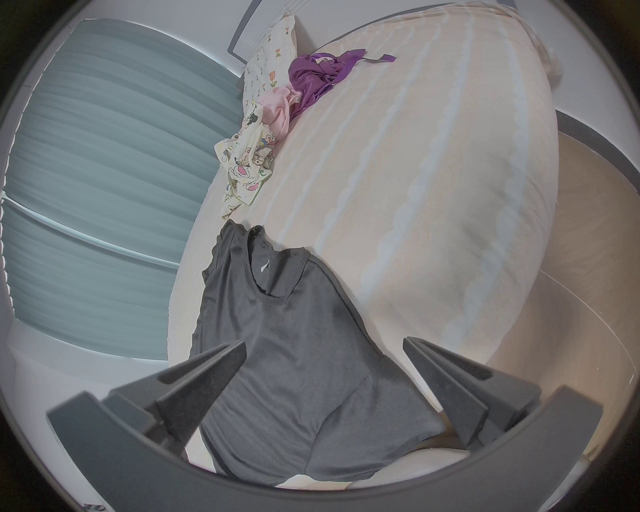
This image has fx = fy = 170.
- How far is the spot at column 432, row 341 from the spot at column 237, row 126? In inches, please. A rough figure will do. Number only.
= 73
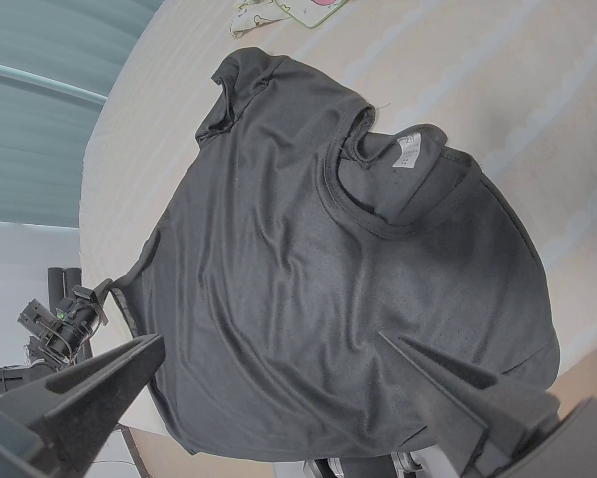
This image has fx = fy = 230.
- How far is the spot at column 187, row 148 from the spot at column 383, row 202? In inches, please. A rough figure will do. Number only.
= 13
